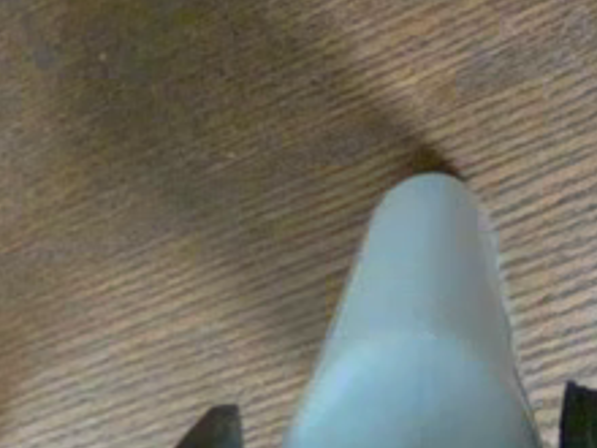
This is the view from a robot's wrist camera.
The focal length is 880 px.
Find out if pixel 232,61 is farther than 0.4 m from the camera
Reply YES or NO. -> NO.
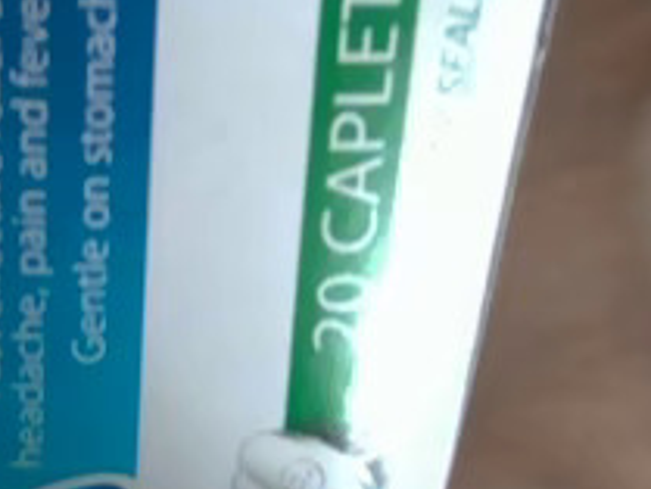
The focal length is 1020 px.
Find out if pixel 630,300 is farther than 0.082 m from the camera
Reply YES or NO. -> YES.
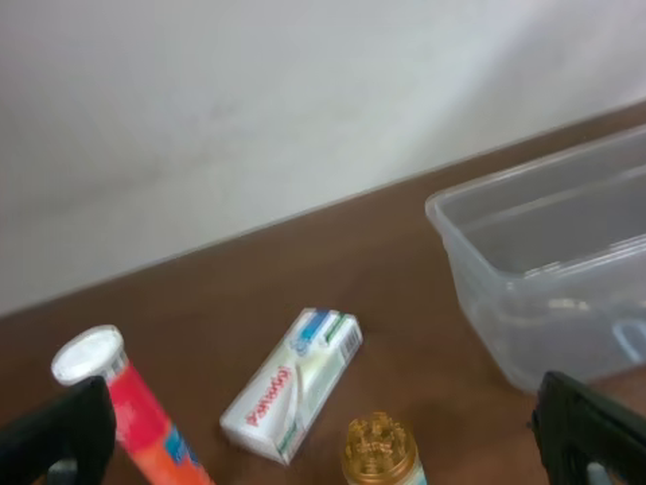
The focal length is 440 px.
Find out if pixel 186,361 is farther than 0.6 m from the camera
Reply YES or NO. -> NO.
